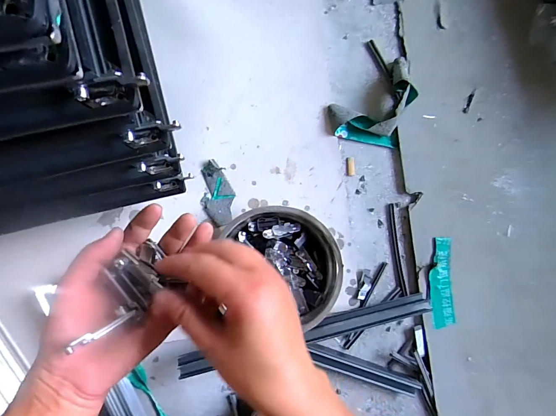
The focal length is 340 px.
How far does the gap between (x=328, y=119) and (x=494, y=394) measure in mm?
533

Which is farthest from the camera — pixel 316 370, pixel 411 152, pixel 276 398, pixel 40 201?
pixel 411 152

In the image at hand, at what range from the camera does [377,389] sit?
54.2 cm

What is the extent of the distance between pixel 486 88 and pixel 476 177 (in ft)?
0.500

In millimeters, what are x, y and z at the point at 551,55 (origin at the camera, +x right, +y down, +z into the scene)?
(466, -261, 573)

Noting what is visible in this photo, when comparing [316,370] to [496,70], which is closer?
[316,370]

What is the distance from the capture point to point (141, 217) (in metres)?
0.279

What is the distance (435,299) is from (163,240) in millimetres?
459

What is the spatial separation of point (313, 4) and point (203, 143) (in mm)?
288

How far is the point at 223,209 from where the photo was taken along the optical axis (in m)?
0.513

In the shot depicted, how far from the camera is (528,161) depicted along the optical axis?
55.5 cm

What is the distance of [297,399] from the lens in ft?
0.715

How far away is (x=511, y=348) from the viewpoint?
673 millimetres

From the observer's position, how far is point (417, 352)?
54.1 centimetres

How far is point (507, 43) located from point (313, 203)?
43.3cm

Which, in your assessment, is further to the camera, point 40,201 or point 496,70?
point 496,70

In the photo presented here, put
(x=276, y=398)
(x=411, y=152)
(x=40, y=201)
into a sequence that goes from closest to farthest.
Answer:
1. (x=276, y=398)
2. (x=40, y=201)
3. (x=411, y=152)

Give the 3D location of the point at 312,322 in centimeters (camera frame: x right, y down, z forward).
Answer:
(4.9, 16.4, 48.1)

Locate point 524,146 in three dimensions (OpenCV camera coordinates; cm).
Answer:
(41.1, -10.3, 56.1)

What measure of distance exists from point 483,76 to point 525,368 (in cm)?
55.0

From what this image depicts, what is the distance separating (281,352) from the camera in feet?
0.716

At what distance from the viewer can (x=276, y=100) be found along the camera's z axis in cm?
52.9

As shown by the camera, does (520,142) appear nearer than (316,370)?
No
